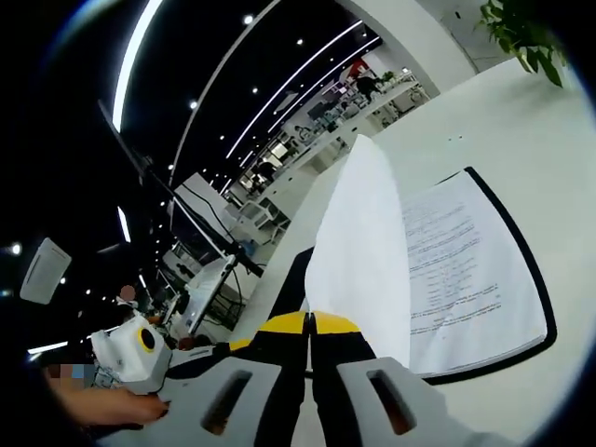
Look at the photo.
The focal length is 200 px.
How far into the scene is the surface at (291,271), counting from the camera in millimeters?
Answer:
516 mm from the camera.
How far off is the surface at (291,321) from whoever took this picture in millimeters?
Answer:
Somewhere near 97 mm.
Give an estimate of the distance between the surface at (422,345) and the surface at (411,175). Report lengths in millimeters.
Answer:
372 mm
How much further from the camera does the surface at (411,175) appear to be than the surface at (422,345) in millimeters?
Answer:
Roughly 256 mm.
